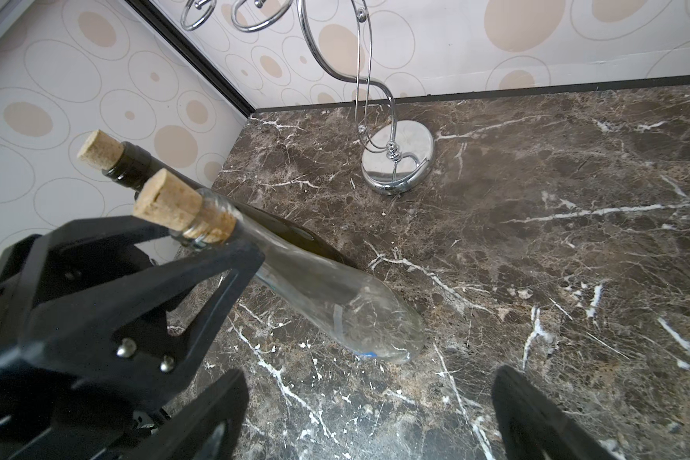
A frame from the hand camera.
> Check whether the end effector's approach axis comes within 4.6 cm of the cork @ (169, 204).
no
> How far off is the bottle @ (125, 161) from the hand's fingertips? (in centimetres) Roughly is fine. Number only.
21
> How far forward of the tool tip is the cork @ (169, 204), along the tool axis? (in centimetres) Roughly is fine. Number only.
6
